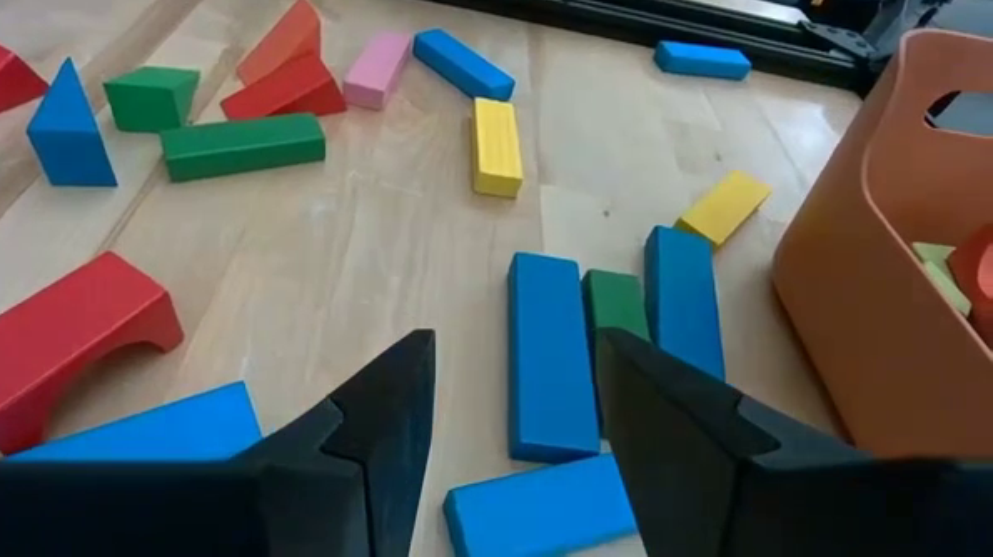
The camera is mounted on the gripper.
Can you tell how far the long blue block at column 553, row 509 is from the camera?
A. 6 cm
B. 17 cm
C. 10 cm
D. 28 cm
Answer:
B. 17 cm
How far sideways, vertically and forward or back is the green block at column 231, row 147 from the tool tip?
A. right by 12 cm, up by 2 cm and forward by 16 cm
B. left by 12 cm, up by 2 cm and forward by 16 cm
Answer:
B. left by 12 cm, up by 2 cm and forward by 16 cm
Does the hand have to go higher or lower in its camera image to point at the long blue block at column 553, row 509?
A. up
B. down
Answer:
B. down
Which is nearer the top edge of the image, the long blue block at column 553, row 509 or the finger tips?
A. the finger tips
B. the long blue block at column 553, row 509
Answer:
A. the finger tips
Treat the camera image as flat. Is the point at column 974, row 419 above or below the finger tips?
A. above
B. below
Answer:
B. below
